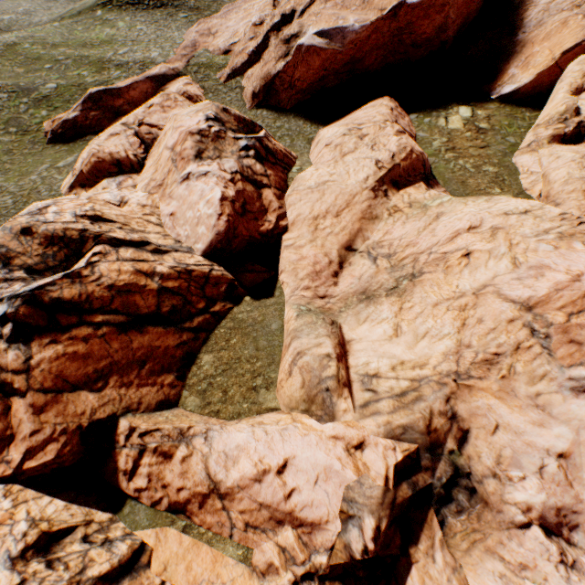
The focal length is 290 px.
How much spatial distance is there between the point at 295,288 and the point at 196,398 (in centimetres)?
888

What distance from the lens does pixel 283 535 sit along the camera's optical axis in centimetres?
1231

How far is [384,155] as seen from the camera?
22.4 metres

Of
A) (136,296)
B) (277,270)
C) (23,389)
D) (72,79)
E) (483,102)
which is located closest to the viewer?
(23,389)

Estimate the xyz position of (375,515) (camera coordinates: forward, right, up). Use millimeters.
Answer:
(11109, 3142, -8488)

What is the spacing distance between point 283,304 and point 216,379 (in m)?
6.18

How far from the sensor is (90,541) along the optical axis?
11.8 meters

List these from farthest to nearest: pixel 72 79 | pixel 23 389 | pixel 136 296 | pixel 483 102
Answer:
pixel 72 79
pixel 483 102
pixel 136 296
pixel 23 389

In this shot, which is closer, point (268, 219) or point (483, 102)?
point (268, 219)

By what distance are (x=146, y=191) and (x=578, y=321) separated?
91.8 feet

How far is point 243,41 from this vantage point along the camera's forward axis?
125 feet

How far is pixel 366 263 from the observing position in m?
18.9

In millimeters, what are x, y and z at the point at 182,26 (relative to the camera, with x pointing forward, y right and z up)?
(47344, -17828, 42979)

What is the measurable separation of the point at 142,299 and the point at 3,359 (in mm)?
6134

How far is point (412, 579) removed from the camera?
1121 cm

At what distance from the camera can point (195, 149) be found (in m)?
21.9

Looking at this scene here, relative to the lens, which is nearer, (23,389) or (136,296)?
(23,389)

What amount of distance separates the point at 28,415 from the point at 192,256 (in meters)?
11.4

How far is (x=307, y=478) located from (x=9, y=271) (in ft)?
58.2

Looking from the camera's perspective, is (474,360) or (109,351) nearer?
(474,360)

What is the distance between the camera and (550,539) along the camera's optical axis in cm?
1098

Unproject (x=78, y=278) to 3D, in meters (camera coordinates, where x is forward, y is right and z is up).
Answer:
(14.91, -10.92, 0.72)

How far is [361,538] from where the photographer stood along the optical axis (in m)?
10.9
